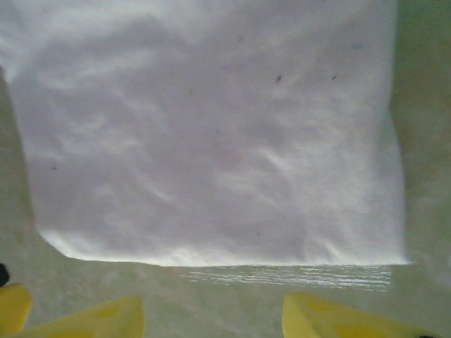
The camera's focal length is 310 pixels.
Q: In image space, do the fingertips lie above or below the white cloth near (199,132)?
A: below
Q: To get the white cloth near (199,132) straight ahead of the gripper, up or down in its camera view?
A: up
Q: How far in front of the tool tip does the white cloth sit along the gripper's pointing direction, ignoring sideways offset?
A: 93 mm
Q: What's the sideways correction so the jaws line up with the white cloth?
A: left 6 mm
